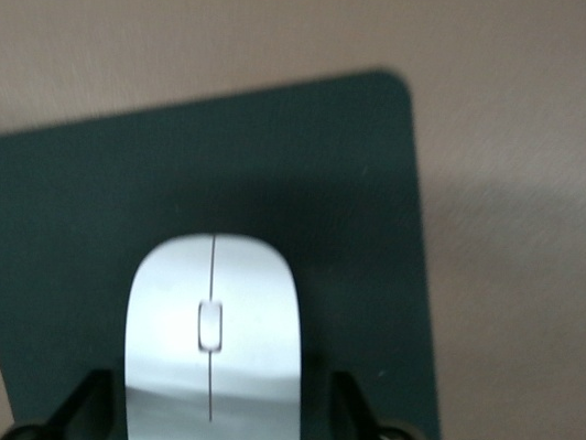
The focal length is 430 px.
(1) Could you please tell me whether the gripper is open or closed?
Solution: The gripper is open, with its two dark fingers spread apart.
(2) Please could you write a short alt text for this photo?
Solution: A slightly blurry close-up of a pale computer accessory on a dark mat, with two black gripper fingers at the bottom edge.
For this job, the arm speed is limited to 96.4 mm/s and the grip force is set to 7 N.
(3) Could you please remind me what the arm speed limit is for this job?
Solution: 96.4 mm/s
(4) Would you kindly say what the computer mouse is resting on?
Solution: The mouse is resting on a dark mouse pad.
